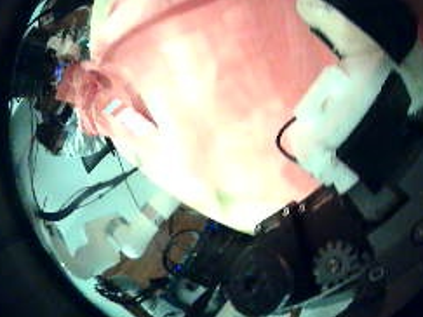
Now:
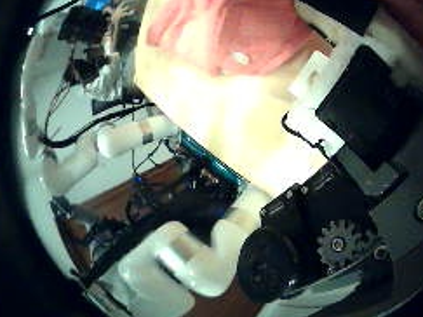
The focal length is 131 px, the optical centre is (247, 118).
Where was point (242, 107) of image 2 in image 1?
[267, 215]
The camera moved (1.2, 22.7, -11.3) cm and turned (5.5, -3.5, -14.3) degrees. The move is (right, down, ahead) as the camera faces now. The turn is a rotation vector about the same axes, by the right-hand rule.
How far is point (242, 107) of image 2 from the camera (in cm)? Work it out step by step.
In image 1: (267, 215)
Lens distortion: too large to triangulate
Depth ≈ 29.9 cm
